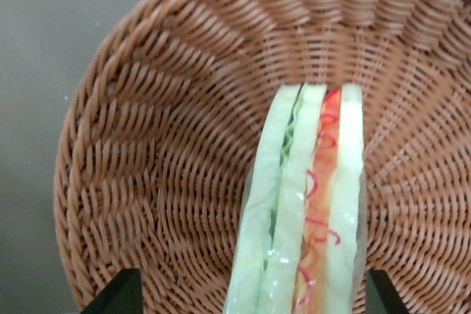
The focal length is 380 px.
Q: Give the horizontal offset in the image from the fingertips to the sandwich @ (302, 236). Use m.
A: 0.019 metres to the right.
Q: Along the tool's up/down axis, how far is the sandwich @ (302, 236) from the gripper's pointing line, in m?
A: 0.020 metres up.
